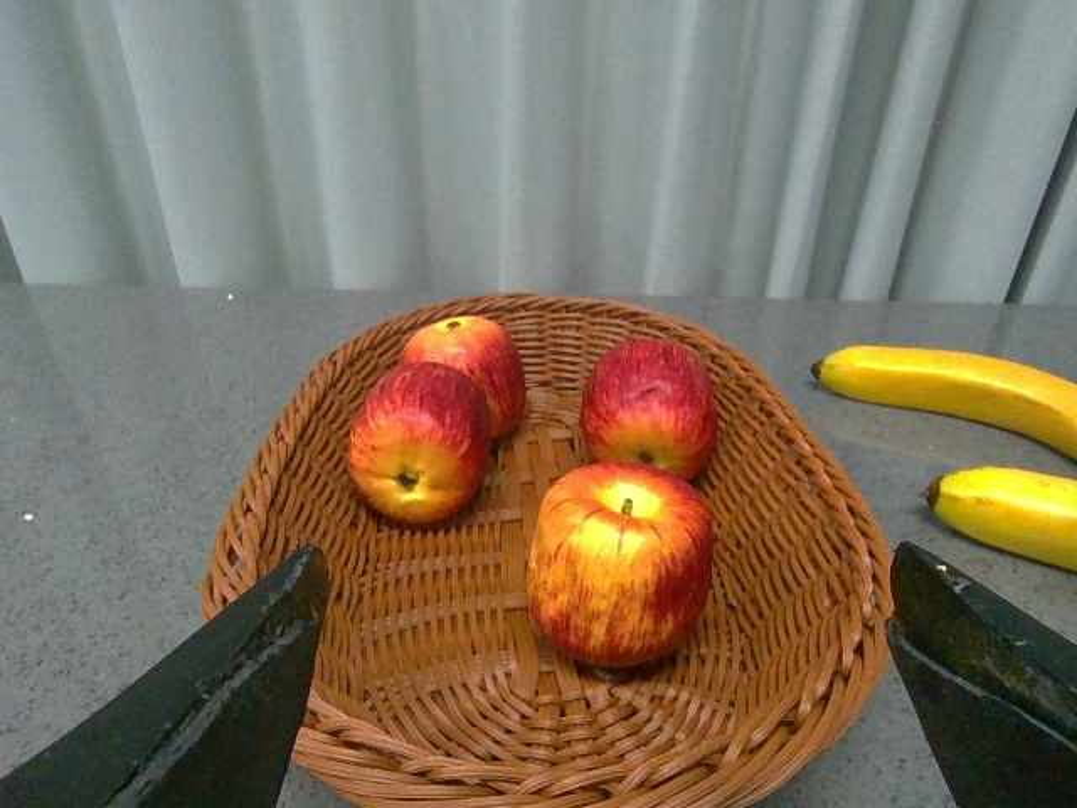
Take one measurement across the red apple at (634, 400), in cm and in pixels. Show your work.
Real size ≈ 6.6 cm
Endpoints: (584, 390), (717, 418)
Apparent size = √((717 − 584)² + (418 − 390)²) = 136 px
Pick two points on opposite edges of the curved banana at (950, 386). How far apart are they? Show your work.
Real size ≈ 4.3 cm
Endpoints: (943, 413), (960, 352)
Apparent size = √((960 − 943)² + (413 − 352)²) = 63 px
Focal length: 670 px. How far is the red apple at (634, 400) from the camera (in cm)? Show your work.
Distance from the camera = focal length × real size ÷ apparent size = 670 × 6.6 ÷ 136 = 32.5 cm
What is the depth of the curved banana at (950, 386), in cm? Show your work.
Distance from the camera = focal length × real size ÷ apparent size = 670 × 4.3 ÷ 63 = 45.7 cm
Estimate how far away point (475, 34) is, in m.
0.559
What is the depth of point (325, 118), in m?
0.573
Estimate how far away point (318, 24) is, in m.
0.537
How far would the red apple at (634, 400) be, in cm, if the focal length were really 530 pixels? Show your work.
Distance from the camera = focal length × real size ÷ apparent size = 530 × 6.6 ÷ 136 = 25.7 cm
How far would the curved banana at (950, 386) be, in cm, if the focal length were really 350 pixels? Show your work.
Distance from the camera = focal length × real size ÷ apparent size = 350 × 4.3 ÷ 63 = 23.9 cm
